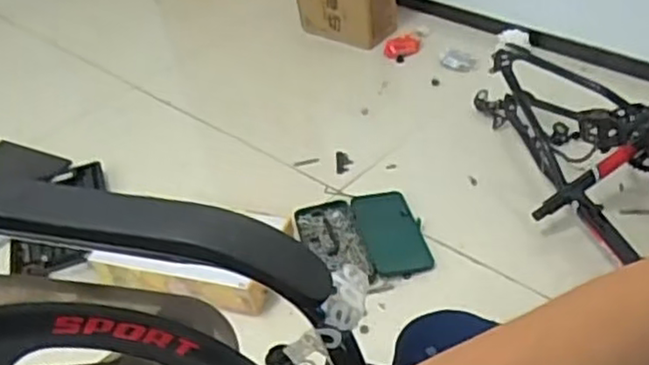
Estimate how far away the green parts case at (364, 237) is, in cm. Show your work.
Endpoints: (298, 237), (425, 238)
Physical size ~ 26.1 cm
Size in pixels = sqrt((425 - 298)**2 + (238 - 237)**2) = 127 px
Focal length ~ 700 px
Distance from the camera = focal length * physical size / size in pixels = 700 * 26.1 / 127 = 143.9 cm
